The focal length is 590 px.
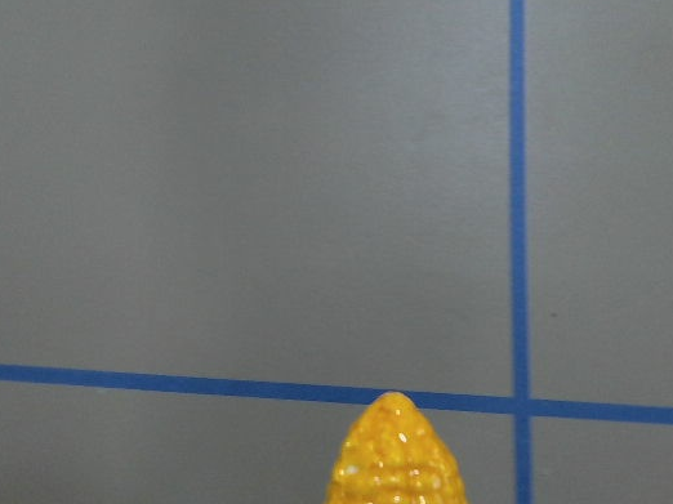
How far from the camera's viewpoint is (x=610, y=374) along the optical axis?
1.174 feet

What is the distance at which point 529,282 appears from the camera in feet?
1.221

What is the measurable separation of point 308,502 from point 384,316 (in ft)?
0.393

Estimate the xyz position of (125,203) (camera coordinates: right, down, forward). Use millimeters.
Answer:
(-140, -33, 398)

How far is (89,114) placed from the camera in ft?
1.354

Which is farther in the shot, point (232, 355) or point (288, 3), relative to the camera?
point (288, 3)

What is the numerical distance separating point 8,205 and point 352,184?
0.232 metres

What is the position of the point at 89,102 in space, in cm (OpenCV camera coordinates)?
(-17.1, -10.4, 41.4)

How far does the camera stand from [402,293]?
14.77 inches

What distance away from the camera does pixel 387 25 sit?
16.29 inches

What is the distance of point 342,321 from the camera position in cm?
37.4

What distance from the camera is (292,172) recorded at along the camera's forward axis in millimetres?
395

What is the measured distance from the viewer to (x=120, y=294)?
38.5cm

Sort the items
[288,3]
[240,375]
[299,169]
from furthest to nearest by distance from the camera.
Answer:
[288,3] → [299,169] → [240,375]

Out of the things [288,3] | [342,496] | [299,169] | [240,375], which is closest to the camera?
[342,496]

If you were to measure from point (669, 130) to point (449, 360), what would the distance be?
0.687ft

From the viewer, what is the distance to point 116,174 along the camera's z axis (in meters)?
0.402

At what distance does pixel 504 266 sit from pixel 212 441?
21.2 cm

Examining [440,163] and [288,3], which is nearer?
[440,163]

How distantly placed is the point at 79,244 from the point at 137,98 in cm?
10.8

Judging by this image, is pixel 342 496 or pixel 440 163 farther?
pixel 440 163

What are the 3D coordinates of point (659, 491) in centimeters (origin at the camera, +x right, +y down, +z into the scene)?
(18.8, 14.0, 34.3)

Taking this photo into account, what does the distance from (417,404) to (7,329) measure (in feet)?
0.873
